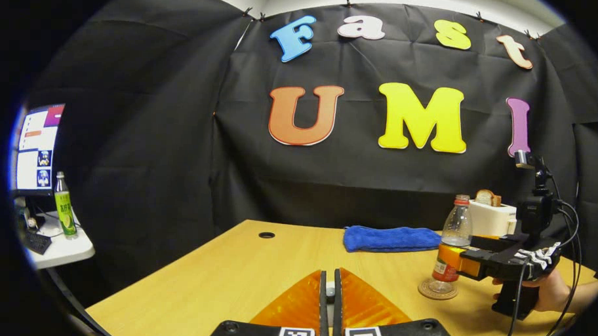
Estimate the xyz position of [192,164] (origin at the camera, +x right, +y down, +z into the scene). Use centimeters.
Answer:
(-46.5, -2.6, 83.0)

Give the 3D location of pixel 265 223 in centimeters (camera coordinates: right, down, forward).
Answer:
(-13.4, 24.1, 78.2)

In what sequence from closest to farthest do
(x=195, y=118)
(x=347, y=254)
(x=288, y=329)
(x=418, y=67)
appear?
(x=288, y=329) < (x=347, y=254) < (x=418, y=67) < (x=195, y=118)

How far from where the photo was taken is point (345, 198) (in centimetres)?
74.3

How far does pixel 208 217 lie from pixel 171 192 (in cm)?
22.5

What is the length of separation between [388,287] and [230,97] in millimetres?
1026

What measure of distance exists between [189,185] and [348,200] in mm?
662

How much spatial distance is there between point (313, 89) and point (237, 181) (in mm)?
564

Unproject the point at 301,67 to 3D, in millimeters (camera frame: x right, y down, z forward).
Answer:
(-5, -545, 892)

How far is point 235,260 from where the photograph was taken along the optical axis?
1.456ft

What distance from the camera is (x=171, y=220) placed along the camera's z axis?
2.397 ft

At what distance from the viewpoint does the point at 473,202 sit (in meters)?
0.523

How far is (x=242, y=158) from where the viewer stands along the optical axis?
0.892 meters

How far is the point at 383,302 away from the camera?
0.273 ft

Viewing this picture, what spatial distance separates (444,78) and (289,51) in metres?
0.747

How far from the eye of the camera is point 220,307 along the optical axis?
0.253m

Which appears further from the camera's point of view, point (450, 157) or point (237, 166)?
point (237, 166)

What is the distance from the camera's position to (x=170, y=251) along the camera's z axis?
704mm

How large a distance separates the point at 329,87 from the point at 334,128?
21.8 cm

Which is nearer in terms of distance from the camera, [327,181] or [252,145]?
[327,181]

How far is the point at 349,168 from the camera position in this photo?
0.749m

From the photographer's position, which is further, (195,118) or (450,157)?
(195,118)

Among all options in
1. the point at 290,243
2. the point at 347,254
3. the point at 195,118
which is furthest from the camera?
the point at 195,118
